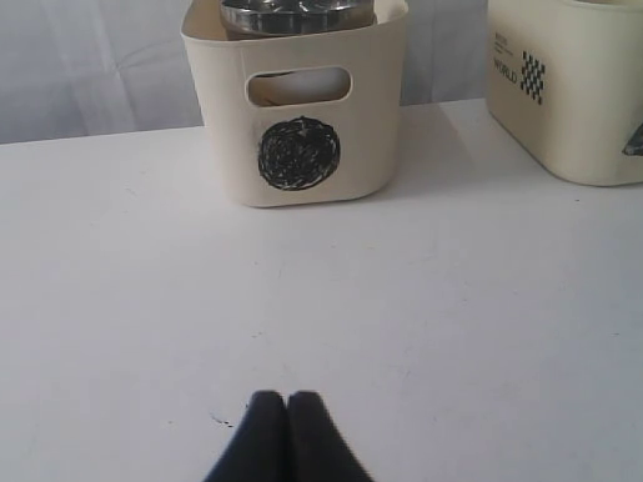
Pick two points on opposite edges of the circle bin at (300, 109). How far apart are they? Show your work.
True size ≈ 15.5 cm
Edge pixels: (200, 103), (398, 103)
Size in the image = 398 − 200 = 198 px
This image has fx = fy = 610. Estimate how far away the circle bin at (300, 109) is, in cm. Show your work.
Depth = focal length × true size / size in the image = 610 × 15.5 / 198 = 47.8 cm
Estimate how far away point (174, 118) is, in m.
0.777
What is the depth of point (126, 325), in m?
0.415
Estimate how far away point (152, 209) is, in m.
0.554
